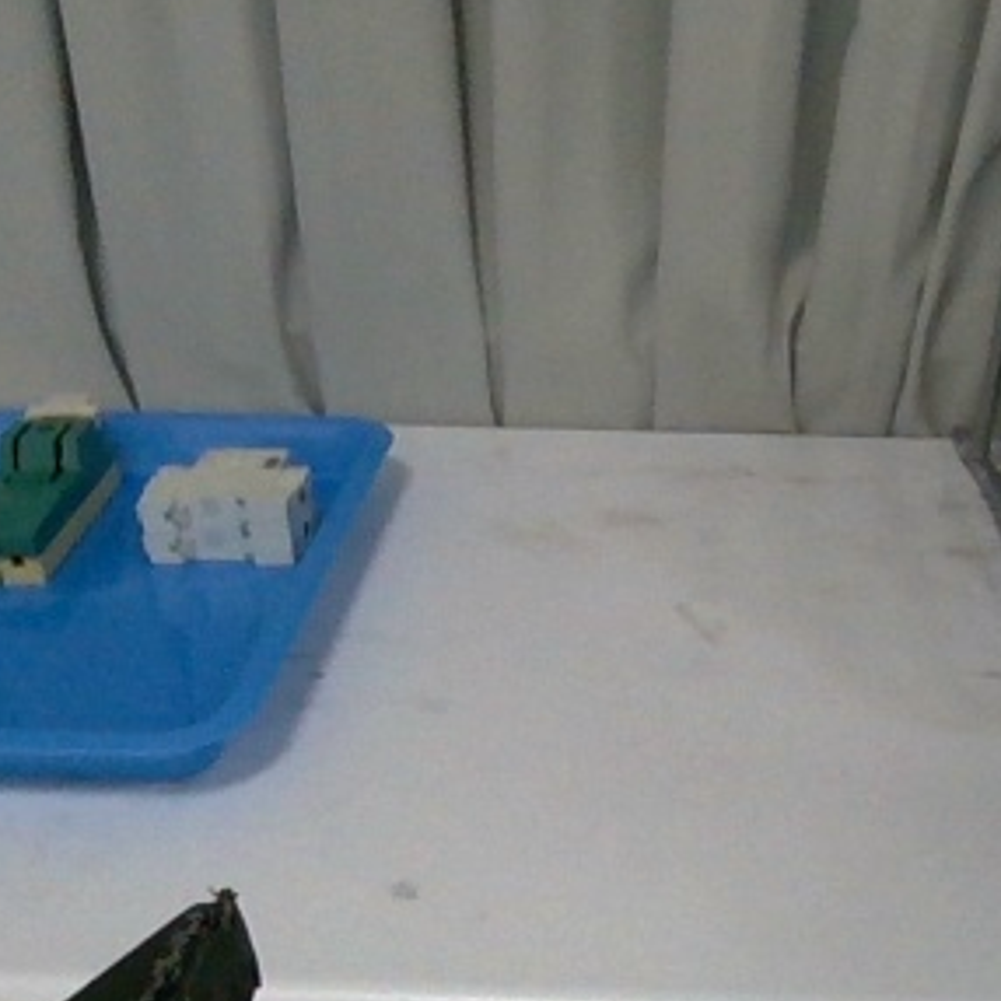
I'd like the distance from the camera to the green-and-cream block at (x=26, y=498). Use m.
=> It's about 0.691 metres away.
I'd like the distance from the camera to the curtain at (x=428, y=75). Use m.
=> It's about 0.719 metres away.
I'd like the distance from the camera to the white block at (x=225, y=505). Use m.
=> It's about 0.678 metres away.
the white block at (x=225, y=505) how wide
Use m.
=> My estimate is 0.084 metres.
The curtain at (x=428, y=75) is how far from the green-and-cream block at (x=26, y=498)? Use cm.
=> Straight line: 29.6 centimetres.
